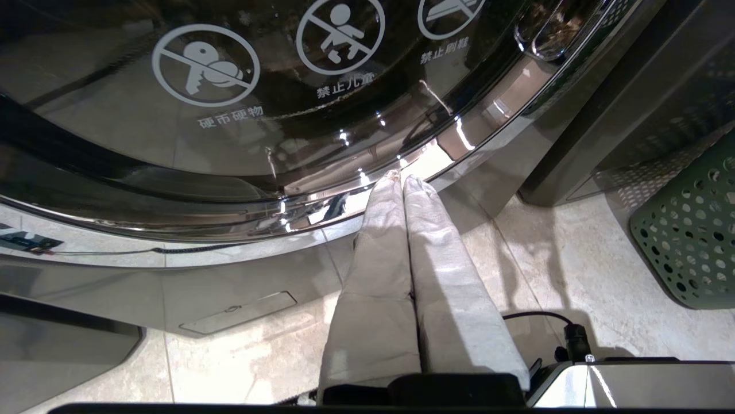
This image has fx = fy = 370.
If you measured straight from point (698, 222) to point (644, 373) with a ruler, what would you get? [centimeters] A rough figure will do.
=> 31 cm
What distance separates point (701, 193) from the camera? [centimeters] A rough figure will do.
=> 57 cm
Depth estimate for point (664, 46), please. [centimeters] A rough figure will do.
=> 41 cm
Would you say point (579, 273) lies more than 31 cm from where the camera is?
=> Yes
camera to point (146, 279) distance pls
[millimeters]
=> 369 mm
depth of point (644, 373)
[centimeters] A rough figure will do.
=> 43 cm
